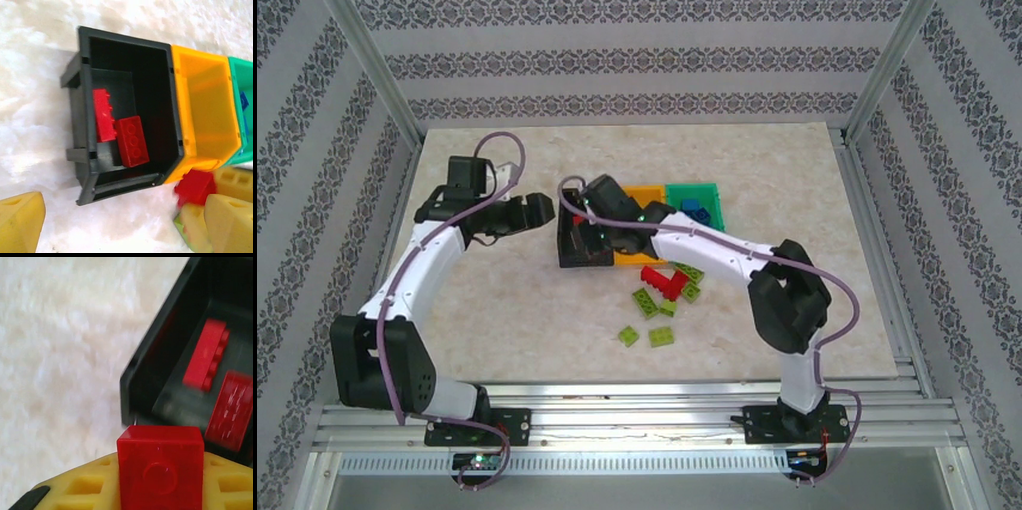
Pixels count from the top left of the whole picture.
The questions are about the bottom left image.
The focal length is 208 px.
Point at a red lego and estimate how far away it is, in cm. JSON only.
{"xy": [159, 462], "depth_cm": 7.2}
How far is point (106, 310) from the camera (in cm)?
27.9
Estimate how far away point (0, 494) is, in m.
0.26
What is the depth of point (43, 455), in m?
0.26
